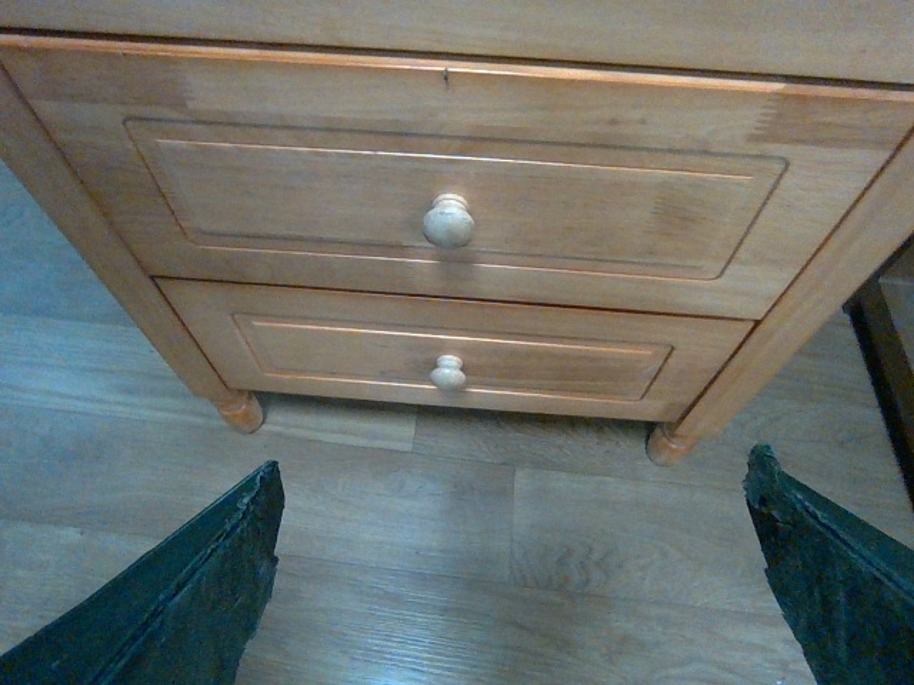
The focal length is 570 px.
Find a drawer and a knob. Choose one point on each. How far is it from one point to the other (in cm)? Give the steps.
Drawer: pixel (553, 360), depth ~ 41.0 cm
Knob: pixel (449, 224), depth ~ 28.0 cm
Difference across the image ~ 10.0 cm
Depth difference = 41.0 - 28.0 = 13.0 cm
Distance = sqrt(difference across the image**2 + depth difference**2) = sqrt(10.0**2 + 13.0**2) = 16.4 cm
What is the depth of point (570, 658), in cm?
48.5
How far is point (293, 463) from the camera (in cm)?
56.5
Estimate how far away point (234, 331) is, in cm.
40.4
